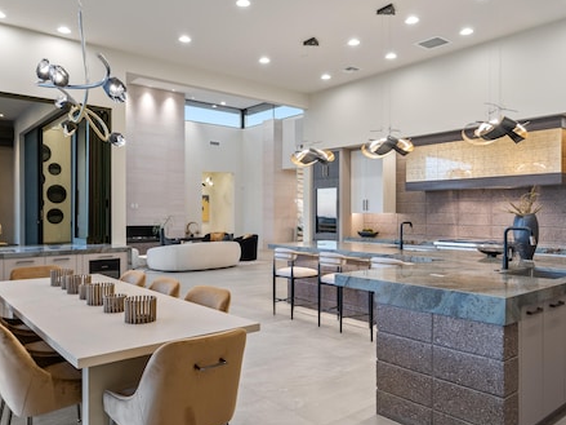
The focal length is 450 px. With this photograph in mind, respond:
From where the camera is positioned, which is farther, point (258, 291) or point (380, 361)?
point (258, 291)

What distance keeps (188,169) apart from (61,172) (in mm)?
5269

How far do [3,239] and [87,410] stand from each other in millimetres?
8867

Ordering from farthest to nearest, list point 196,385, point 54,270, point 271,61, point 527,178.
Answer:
point 271,61 → point 527,178 → point 54,270 → point 196,385

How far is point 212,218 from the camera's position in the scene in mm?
15360

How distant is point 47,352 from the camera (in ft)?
9.08

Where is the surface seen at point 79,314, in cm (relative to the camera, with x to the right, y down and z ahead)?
(-116, 58, 251)

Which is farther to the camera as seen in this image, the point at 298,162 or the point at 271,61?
the point at 271,61

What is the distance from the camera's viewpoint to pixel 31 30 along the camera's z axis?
5.79 m

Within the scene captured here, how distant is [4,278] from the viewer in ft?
15.8

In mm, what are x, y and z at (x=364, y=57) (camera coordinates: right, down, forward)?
(1287, -2466, 7190)

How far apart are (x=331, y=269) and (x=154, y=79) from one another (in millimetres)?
4142

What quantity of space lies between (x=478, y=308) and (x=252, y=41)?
209 inches

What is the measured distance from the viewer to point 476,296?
2.34 meters

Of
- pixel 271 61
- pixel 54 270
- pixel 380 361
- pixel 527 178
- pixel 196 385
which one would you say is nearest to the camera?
pixel 196 385

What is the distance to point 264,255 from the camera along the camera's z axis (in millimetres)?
12942

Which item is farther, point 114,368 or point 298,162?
point 298,162

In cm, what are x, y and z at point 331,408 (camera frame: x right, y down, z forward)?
(32, 130, 299)

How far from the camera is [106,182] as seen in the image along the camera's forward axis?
640 cm

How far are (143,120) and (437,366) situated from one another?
10.5m

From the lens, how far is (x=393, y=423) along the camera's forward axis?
2.77 m

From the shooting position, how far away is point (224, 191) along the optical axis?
15269 millimetres

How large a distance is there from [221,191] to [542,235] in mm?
10670
